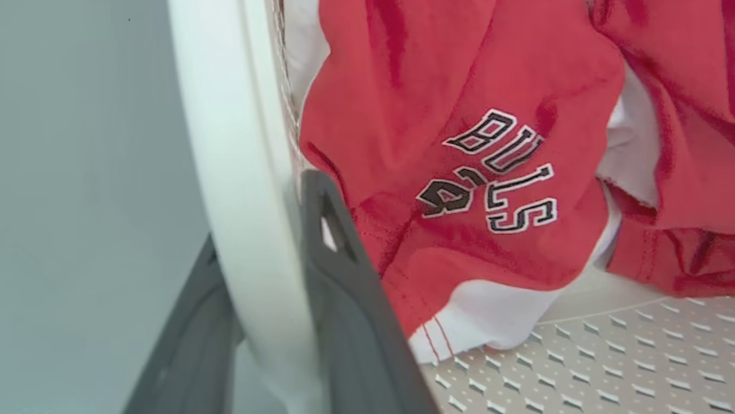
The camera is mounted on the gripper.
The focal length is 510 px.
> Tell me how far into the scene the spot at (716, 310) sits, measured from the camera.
22.3 cm
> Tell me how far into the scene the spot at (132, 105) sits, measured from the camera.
21.0 cm
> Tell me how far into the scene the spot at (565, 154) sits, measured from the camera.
17.4 cm
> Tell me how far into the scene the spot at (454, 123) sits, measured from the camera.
17.4 cm
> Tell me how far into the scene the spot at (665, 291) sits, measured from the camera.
23.6 cm
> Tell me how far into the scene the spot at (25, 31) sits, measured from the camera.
19.7 cm
